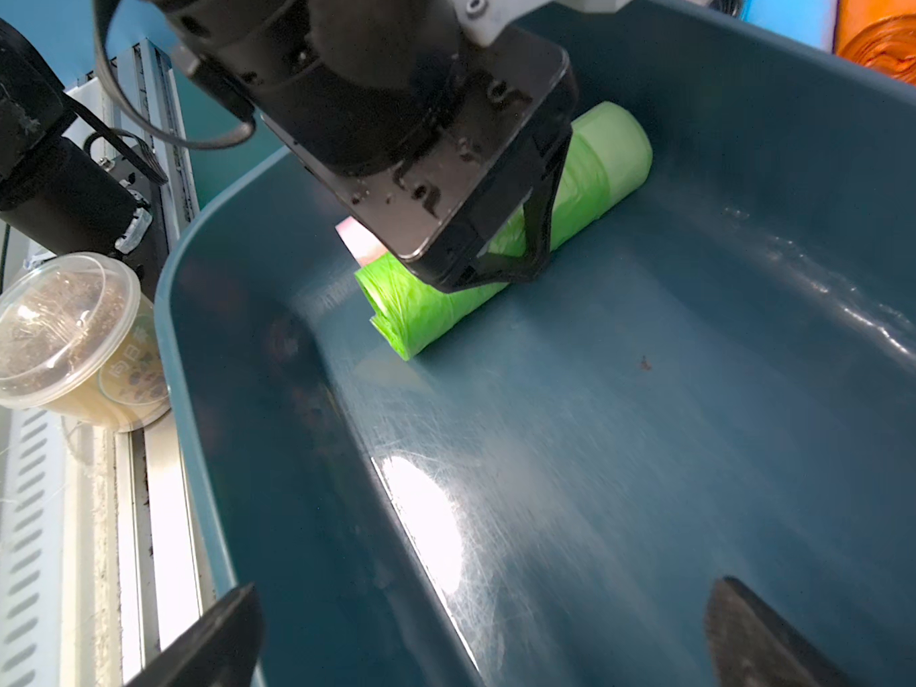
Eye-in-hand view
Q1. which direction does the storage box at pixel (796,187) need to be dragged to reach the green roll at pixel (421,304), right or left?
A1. left

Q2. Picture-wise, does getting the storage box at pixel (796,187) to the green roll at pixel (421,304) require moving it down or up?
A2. down

